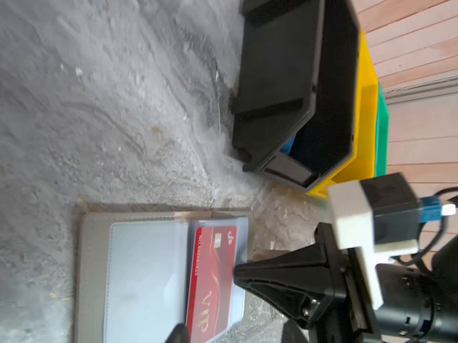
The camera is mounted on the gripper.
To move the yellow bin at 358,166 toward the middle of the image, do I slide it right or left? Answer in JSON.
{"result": "left"}

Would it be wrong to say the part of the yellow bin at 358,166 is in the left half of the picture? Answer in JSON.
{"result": "yes"}

